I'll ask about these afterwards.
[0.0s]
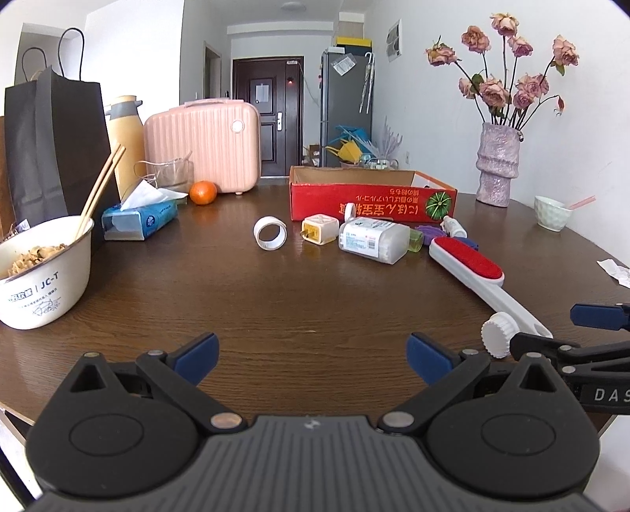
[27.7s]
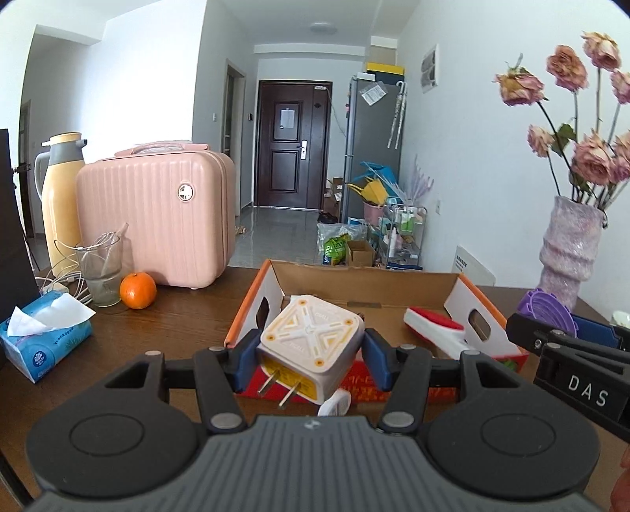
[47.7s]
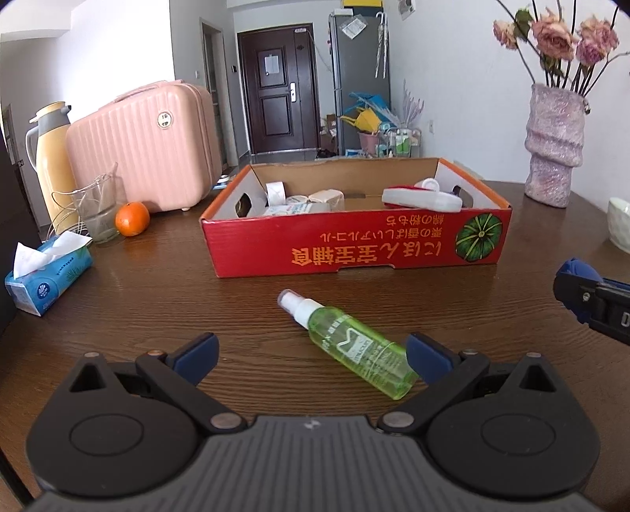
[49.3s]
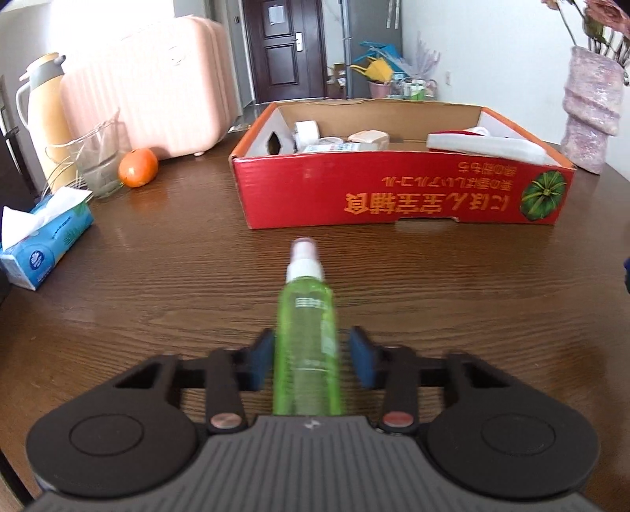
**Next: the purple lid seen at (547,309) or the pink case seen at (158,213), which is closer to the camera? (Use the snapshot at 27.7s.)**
The purple lid.

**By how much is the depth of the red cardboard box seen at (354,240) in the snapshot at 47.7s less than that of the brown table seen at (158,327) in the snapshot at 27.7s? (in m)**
0.098 metres.

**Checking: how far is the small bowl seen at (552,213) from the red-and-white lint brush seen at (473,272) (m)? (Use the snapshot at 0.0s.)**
About 0.488 metres.

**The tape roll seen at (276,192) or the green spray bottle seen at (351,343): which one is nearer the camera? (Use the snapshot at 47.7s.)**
The green spray bottle.

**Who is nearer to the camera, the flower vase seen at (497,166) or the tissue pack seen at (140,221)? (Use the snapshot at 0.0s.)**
The tissue pack.

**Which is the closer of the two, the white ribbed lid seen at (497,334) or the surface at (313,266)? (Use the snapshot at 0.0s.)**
The white ribbed lid seen at (497,334).

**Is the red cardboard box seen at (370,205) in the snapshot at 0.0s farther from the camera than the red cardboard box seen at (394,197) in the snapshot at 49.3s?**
Yes.

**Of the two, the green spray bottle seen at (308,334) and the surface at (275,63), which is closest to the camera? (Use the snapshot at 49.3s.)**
The green spray bottle seen at (308,334).

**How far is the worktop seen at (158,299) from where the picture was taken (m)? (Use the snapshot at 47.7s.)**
About 0.292 metres.

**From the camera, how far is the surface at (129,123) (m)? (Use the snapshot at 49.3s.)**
About 0.373 metres.

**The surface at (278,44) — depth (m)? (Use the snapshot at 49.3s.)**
About 3.546 metres.

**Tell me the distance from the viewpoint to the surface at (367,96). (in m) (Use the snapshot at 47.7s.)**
About 2.381 metres.

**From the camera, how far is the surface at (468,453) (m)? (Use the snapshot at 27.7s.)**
About 0.044 metres.

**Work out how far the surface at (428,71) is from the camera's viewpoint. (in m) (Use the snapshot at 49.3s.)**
About 1.675 metres.

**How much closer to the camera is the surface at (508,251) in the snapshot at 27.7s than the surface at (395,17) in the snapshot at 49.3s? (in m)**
1.000 metres.

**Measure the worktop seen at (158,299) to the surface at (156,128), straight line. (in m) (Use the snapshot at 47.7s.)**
About 0.310 metres.

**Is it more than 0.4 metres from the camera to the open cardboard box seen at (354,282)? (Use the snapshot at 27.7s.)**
Yes.

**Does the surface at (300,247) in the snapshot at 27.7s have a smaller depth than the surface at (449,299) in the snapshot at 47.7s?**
No.

